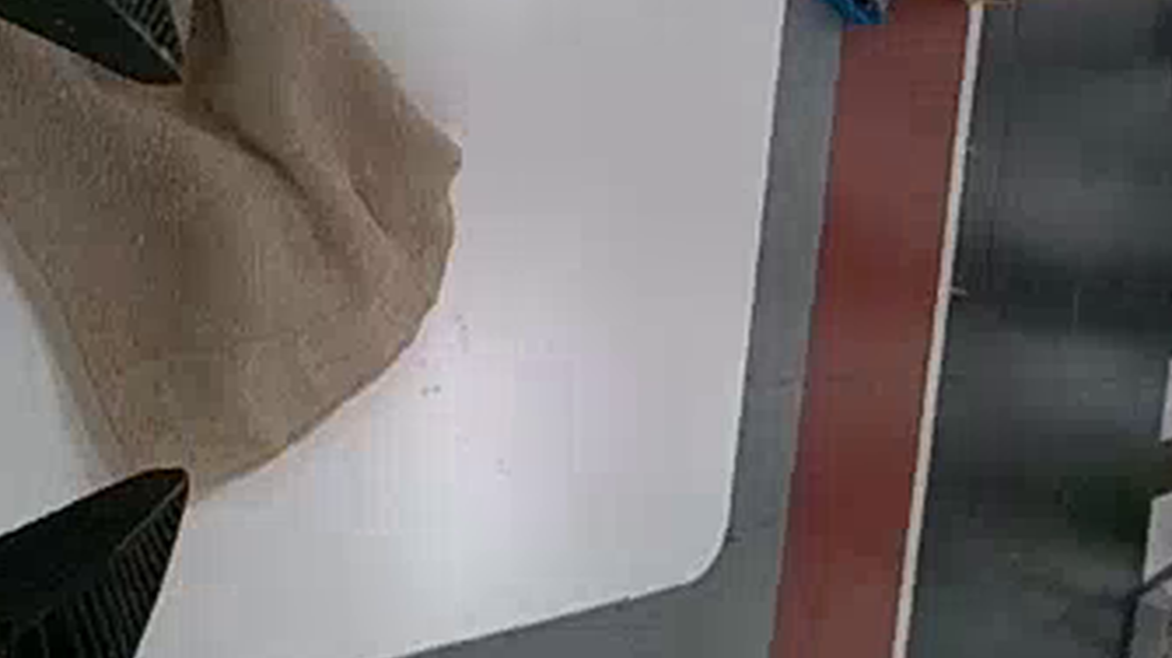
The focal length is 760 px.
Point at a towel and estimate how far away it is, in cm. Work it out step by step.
Position in the image: (215, 211)
Edges: (6, 254), (368, 48)
Size in pixels = √((368 − 6)² + (254 − 48)²) = 417 px
Physical size ≈ 15.3 cm
Distance = focal length × physical size ÷ size in pixels = 760 × 15.3 ÷ 417 = 27.9 cm
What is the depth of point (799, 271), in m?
2.094
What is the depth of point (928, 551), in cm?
281.5
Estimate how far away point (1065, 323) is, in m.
3.688
